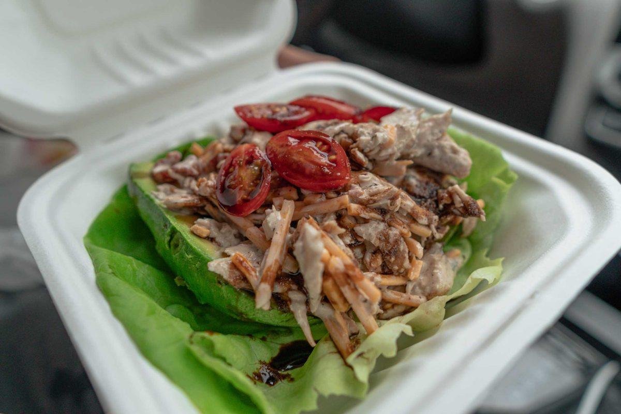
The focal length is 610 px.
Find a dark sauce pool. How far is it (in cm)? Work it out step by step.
Location: (283, 363)
Opposite edges: (257, 380), (308, 344)
Size in pixels = sqrt((308 - 257)^2 + (380 - 344)^2) = 62 px
Real size: about 2.1 cm
Distance = focal length * real size / size in pixels = 610 * 2.1 / 62 = 20.7 cm
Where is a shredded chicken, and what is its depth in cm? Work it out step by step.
Location: (340, 224)
Opposite edges: (161, 205), (484, 217)
Size in pixels = sqrt((484 - 161)^2 + (217 - 205)^2) = 323 px
Real size: about 10.8 cm
Distance = focal length * real size / size in pixels = 610 * 10.8 / 323 = 20.4 cm
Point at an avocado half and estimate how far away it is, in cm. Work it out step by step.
Location: (195, 255)
Opposite edges: (128, 184), (279, 326)
Size in pixels = sqrt((279 - 128)^2 + (326 - 184)^2) = 207 px
Real size: about 7.0 cm
Distance = focal length * real size / size in pixels = 610 * 7.0 / 207 = 20.6 cm
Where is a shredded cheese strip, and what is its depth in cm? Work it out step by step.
Location: (274, 257)
Opposite edges: (260, 308), (289, 200)
Size in pixels = sqrt((289 - 260)^2 + (308 - 200)^2) = 112 px
Real size: about 3.5 cm
Distance = focal length * real size / size in pixels = 610 * 3.5 / 112 = 19.1 cm
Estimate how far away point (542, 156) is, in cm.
24.1
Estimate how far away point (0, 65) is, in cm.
24.4
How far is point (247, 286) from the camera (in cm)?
19.4
